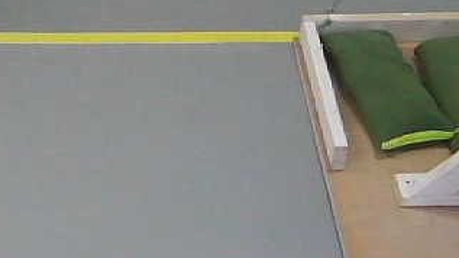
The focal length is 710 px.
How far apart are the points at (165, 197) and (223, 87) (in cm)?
43.3
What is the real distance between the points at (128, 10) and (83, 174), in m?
0.696
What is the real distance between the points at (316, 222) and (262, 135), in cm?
31.0
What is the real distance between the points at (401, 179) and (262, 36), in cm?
68.5
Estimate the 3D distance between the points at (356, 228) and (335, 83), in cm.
49.0
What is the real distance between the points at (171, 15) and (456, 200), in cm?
106.7
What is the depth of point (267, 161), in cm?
180.9
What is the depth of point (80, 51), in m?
2.086
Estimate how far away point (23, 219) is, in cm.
167.8
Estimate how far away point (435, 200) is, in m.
1.674
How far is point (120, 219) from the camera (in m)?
1.684
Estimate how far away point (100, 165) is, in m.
1.789
